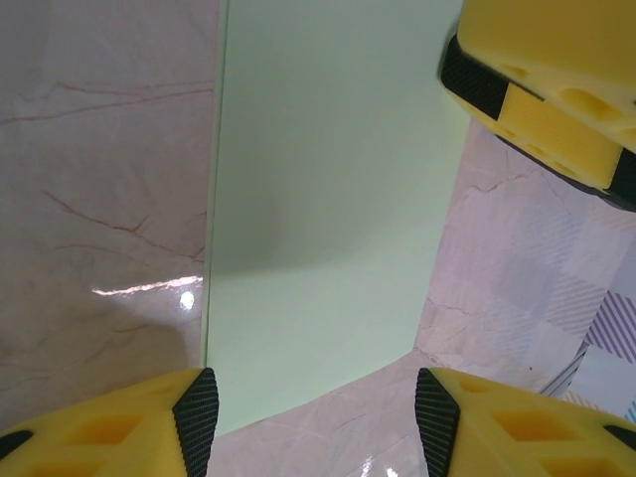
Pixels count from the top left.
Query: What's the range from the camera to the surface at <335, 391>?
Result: 14.6 centimeters
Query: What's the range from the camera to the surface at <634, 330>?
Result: 53.5 centimeters
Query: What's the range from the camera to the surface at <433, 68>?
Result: 11.4 centimeters
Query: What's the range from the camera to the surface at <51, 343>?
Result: 7.2 centimeters
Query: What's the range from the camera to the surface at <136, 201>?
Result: 7.3 centimeters
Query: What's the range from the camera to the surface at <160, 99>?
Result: 6.9 centimeters
